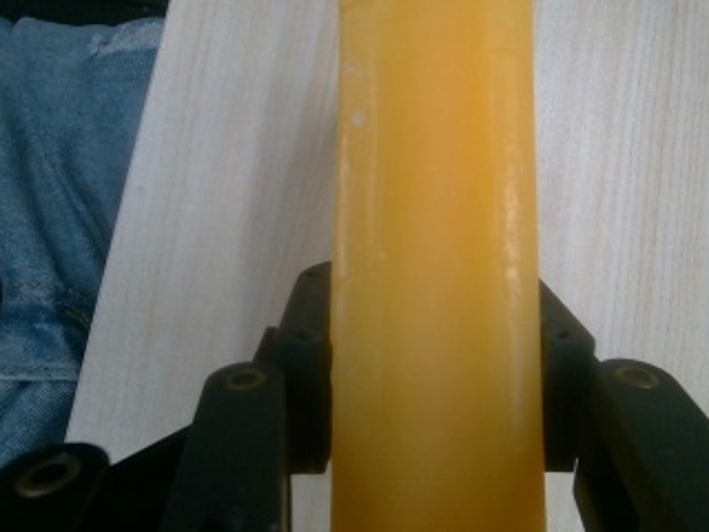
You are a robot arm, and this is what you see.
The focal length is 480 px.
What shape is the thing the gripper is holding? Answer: Long and straight-sided, like a bar
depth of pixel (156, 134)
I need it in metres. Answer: I'd say 0.132m.
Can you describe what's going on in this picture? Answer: A gripper with two black jointed fingers is on either side of a long, smooth yellow-orange object, seen from close up. Beneath it is a pale surface with a wood-grain pattern. Some blue denim shows at the left edge.
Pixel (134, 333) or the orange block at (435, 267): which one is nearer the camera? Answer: The orange block at (435, 267) is closer.
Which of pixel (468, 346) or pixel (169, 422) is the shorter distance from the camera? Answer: Pixel (468, 346), by the look of it.
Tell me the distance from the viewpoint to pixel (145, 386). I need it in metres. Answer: It's roughly 0.129m from the lens.
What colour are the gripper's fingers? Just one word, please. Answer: Black
